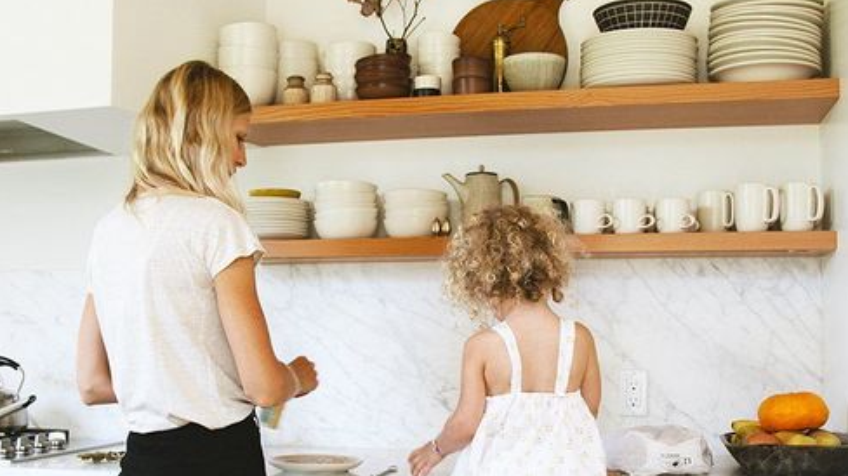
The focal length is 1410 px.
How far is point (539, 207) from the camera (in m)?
3.457
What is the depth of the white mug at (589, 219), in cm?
341.6
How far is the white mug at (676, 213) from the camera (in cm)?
338.5
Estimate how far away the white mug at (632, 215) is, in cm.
341.0
